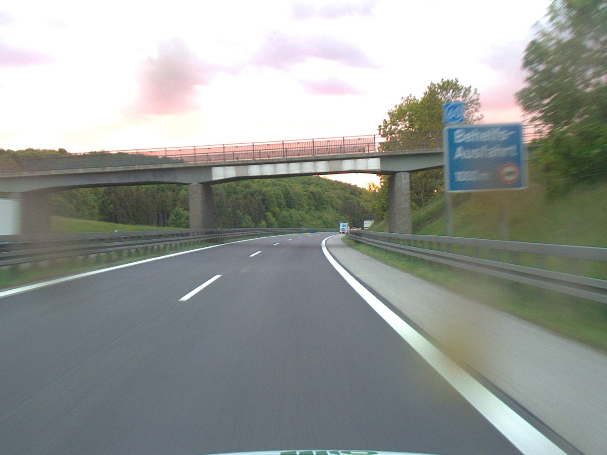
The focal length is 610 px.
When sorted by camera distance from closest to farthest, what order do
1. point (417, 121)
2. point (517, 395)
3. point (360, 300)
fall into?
point (517, 395), point (360, 300), point (417, 121)

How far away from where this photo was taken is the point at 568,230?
19.3m

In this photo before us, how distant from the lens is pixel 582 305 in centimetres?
1003

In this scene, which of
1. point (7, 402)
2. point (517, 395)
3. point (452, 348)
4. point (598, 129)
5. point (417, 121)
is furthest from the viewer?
point (417, 121)

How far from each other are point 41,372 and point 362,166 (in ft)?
131

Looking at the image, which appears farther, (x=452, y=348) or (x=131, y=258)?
(x=131, y=258)

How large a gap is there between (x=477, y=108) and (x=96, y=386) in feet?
203

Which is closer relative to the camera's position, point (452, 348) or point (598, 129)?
point (452, 348)

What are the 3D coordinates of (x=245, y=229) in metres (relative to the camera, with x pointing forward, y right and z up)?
(68.59, -6.55, -0.24)

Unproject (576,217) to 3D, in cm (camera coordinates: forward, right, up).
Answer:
(2028, 899, 33)

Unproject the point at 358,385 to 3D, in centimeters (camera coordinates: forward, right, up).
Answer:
(598, 53, -147)

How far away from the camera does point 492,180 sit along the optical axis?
19.3 metres

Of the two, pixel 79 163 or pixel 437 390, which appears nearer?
pixel 437 390

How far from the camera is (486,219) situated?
31.0 metres

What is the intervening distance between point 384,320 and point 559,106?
17.7 meters

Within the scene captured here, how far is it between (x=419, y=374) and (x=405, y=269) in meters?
15.1

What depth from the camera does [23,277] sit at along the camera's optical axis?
15890 millimetres

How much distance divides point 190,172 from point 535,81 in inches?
1102

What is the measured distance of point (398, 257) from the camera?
2638 cm

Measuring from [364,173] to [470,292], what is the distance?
36.2 meters

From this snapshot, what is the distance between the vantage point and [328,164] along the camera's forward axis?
45360 mm

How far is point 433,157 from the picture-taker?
44.6 m

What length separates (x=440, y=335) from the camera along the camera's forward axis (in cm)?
882
